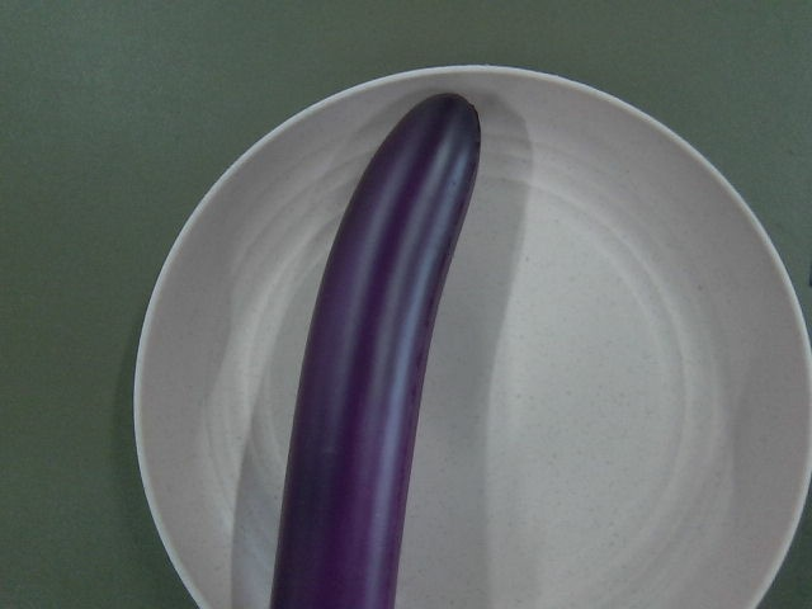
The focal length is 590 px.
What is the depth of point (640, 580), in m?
0.204
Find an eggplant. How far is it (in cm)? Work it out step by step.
Position in the image: (382, 381)
Opposite edges: (308, 341), (425, 363)
Apparent size = √((425 - 308)² + (363 - 341)²) = 119 px
Actual size ≈ 3.9 cm
Distance = focal length × actual size / apparent size = 590 × 3.9 / 119 = 19.3 cm
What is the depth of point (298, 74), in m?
0.247
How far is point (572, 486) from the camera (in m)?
0.215
